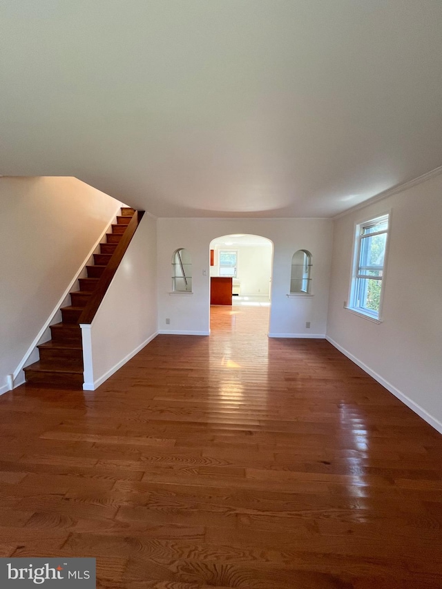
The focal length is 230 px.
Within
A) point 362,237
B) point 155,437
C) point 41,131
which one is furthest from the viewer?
point 362,237

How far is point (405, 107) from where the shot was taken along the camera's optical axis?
4.45 feet

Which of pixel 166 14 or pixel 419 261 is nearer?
pixel 166 14

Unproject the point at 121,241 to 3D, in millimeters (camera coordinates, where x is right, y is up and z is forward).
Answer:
(-1517, 808, 3549)

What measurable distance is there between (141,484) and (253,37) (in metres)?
2.52

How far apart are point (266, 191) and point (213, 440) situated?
2.79 m

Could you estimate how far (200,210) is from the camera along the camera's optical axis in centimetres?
401

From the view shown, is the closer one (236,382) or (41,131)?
(41,131)

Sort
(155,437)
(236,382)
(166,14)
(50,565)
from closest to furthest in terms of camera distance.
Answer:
(166,14) → (50,565) → (155,437) → (236,382)

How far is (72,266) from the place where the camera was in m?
3.64

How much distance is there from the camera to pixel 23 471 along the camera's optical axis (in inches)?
64.8

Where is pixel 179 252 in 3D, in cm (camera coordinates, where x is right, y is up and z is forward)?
(-92, 93, 513)

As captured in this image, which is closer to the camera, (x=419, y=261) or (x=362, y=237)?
(x=419, y=261)

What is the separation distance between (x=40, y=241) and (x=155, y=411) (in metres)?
2.60

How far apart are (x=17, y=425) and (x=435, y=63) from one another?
3.79 m

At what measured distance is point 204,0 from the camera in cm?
85

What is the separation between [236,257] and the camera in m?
11.2

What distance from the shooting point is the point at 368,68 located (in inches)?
43.4

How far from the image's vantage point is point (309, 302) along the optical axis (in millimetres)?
4895

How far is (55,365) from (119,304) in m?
1.06

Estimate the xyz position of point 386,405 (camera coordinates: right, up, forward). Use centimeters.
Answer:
(181, -122, 255)

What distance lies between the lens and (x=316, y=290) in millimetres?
4852

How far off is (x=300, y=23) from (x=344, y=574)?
244cm
